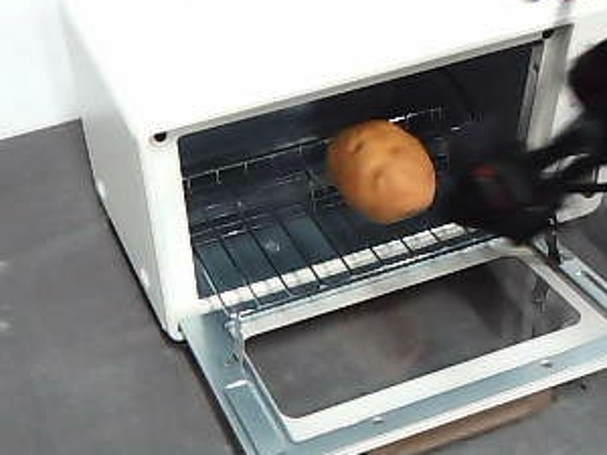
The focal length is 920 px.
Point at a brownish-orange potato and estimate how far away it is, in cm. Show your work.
Pixel: (379, 166)
Endpoints: (358, 123), (405, 217)
Span in pixels = sqrt((405 - 358)^2 + (217 - 123)^2) = 105 px
True span: about 7.4 cm
Distance from the camera = focal length * true span / span in pixels = 920 * 7.4 / 105 = 64.8 cm
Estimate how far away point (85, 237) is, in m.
0.79
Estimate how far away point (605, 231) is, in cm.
74.4
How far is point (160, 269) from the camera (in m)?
0.61
